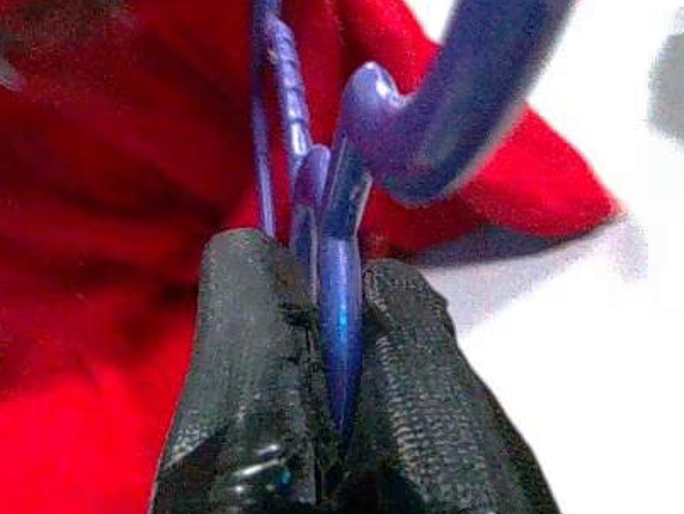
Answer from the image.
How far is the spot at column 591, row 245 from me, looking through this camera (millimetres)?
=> roughly 328 mm
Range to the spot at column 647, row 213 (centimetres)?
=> roughly 33.6 cm
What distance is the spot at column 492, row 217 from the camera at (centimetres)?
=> roughly 31.3 cm
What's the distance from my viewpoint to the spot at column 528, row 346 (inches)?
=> roughly 11.3 in
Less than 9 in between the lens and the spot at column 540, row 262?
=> no
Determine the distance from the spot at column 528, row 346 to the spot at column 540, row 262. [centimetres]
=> roughly 5.4 cm
